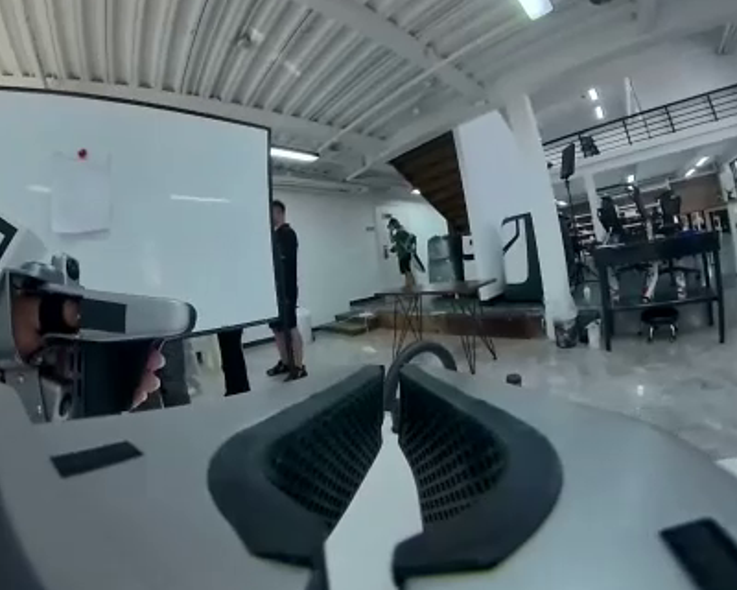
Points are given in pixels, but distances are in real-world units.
measured distance the spot at pixel <564, 17> to the spot at pixel <207, 305>: 3.3 m
the spot at pixel <531, 247> z-depth: 2.8 m
the spot at pixel <223, 10> camera distance: 1.2 m
